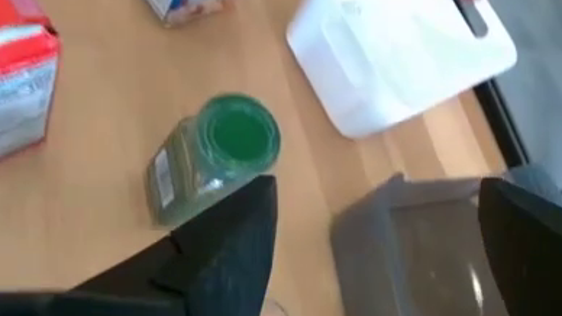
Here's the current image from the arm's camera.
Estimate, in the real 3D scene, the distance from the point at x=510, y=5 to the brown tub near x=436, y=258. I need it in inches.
93.4
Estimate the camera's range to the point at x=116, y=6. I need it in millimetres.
350
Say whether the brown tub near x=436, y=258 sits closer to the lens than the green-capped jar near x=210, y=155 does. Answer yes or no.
No.
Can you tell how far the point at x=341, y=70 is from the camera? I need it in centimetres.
36.4
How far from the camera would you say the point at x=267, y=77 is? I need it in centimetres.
38.8
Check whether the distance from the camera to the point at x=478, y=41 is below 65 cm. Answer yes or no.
Yes.
